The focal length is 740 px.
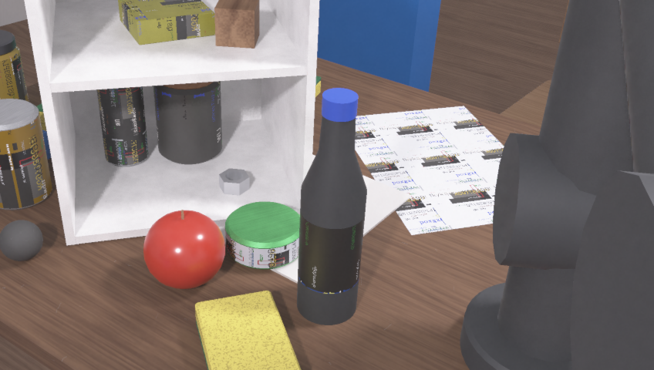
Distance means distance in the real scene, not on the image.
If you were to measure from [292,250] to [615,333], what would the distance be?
0.52 meters

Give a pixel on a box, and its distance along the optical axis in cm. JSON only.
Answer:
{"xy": [166, 20], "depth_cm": 78.7}

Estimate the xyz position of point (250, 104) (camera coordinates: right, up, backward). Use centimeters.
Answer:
(-10.7, 11.2, -103.0)

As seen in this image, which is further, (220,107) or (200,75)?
(220,107)

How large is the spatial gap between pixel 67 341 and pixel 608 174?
1.611ft

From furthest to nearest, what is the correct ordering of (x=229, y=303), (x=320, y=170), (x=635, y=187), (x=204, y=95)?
(x=204, y=95)
(x=229, y=303)
(x=320, y=170)
(x=635, y=187)

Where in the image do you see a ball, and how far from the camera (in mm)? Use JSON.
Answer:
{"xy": [21, 240], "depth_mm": 750}

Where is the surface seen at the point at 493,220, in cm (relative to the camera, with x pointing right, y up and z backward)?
(14.7, -3.1, -65.2)

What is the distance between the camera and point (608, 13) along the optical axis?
19.33 inches

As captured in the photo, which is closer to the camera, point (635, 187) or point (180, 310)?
point (635, 187)

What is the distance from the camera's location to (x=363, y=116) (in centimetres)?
109.8

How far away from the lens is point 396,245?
831mm

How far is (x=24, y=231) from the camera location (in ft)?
2.47

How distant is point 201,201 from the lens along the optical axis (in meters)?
0.86

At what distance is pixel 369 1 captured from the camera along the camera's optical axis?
7.655 ft

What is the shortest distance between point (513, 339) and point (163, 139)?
493 mm

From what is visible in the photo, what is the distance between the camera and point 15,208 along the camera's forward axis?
846mm

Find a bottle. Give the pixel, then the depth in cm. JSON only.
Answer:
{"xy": [332, 217], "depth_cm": 64.8}

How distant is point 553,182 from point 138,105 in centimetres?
52.5

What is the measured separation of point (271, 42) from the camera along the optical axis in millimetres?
813
